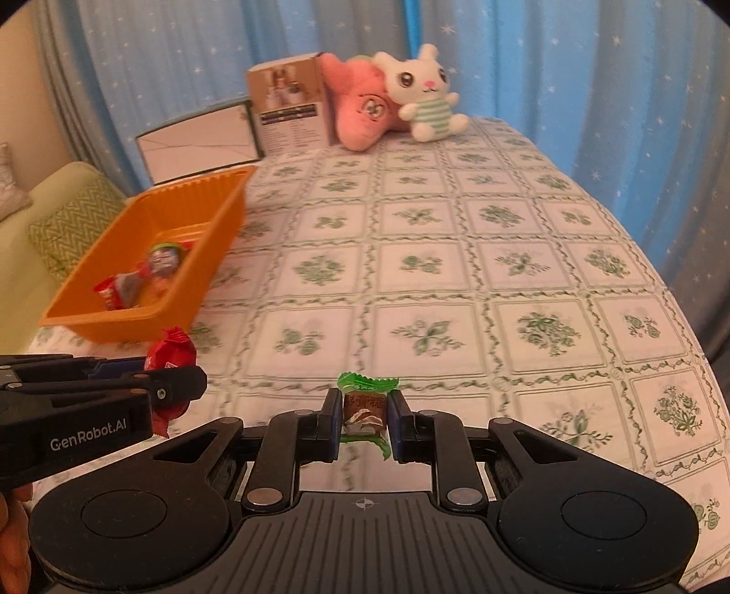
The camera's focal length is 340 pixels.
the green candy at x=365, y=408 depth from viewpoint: 129 millimetres
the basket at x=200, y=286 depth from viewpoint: 308 millimetres
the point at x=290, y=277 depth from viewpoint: 331 millimetres
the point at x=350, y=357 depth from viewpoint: 256 millimetres
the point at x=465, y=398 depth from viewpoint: 219 millimetres
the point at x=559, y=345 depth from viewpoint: 235 millimetres
